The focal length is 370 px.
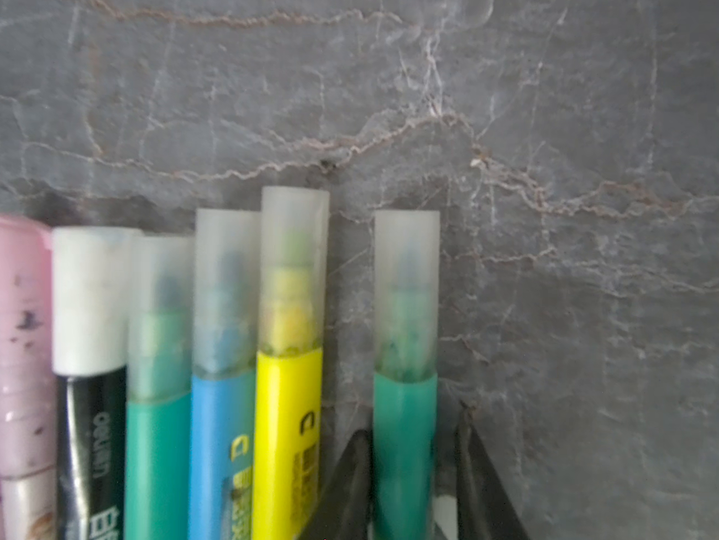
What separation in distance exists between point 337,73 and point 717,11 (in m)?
0.093

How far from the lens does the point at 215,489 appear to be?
0.097 metres

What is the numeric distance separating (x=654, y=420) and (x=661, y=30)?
0.091 metres

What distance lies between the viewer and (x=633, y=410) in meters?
0.090

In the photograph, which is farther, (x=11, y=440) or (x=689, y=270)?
(x=11, y=440)

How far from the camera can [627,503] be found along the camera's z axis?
3.66 inches

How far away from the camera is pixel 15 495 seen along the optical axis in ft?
0.351

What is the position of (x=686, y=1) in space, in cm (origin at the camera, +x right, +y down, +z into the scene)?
(7.8, -6.0, 7.5)

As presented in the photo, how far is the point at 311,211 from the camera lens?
0.285 feet

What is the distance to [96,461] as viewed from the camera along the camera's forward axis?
0.333 feet

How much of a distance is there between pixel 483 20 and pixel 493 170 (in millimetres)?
34

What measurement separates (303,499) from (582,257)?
87mm

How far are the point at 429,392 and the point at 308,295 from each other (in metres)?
0.035

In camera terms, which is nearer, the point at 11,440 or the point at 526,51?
the point at 526,51

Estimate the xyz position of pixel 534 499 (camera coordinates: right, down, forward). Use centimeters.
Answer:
(4.6, 5.5, 9.7)

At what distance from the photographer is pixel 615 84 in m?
0.080

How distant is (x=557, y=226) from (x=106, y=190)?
4.54 inches

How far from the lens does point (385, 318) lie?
8.6cm

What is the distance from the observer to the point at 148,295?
9.6cm

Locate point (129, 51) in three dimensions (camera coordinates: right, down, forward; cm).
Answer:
(-5.7, -5.2, 10.0)
